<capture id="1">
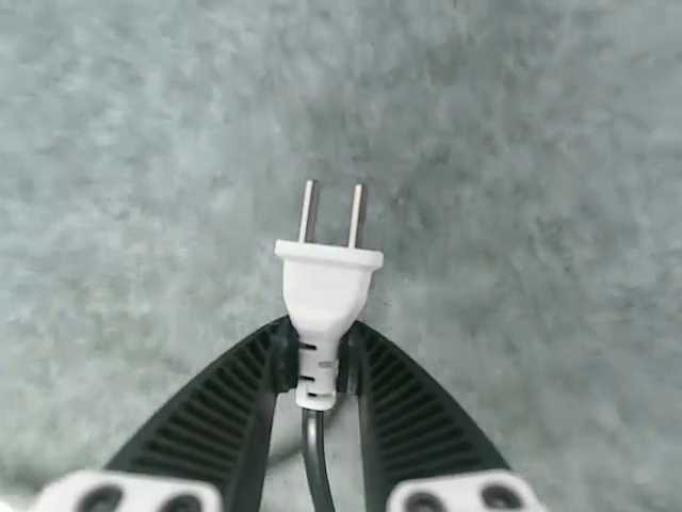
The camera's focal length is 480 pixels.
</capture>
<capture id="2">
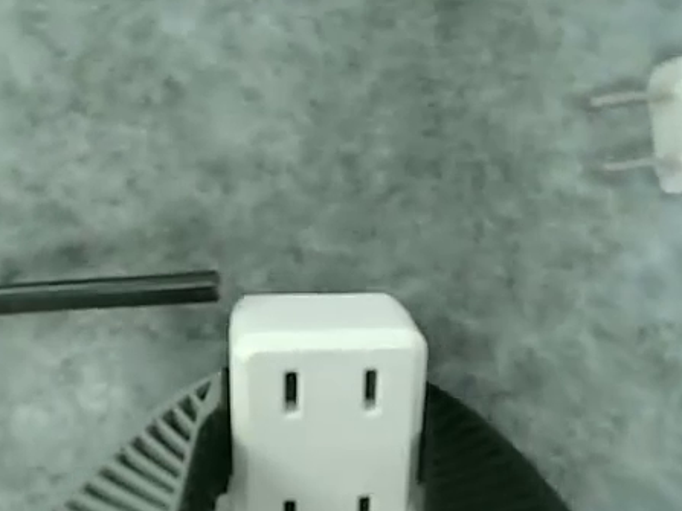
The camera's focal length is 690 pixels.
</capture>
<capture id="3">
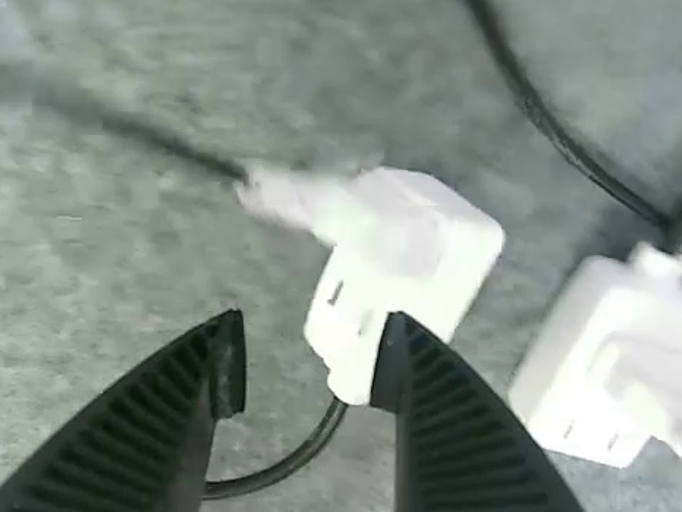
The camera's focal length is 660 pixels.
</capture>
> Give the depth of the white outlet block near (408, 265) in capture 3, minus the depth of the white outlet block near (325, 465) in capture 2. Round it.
4 cm
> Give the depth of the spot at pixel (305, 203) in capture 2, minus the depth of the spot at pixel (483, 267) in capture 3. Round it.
-3 cm
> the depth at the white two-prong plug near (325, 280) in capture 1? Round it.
Approximately 11 cm
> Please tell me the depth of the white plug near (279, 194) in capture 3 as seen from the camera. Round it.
Approximately 16 cm
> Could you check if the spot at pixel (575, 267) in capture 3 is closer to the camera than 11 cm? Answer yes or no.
No
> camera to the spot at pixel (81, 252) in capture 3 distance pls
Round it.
Approximately 17 cm
